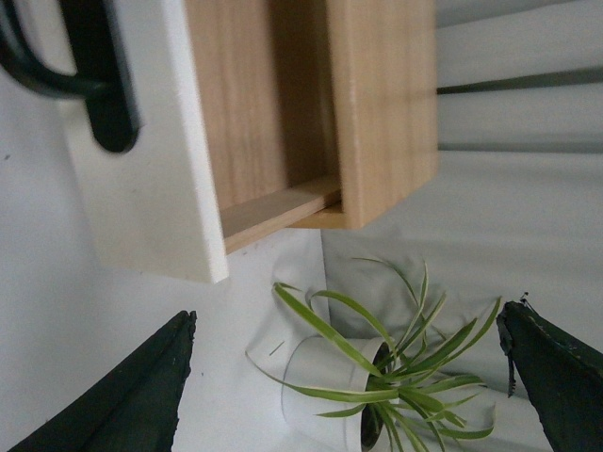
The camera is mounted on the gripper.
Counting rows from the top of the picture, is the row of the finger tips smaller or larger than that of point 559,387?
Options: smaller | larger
smaller

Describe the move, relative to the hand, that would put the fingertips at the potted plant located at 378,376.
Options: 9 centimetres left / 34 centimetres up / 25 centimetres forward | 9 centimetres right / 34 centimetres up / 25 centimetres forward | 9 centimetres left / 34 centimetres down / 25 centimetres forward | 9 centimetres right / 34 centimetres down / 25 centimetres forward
9 centimetres right / 34 centimetres down / 25 centimetres forward

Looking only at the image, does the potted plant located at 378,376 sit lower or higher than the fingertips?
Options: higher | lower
lower

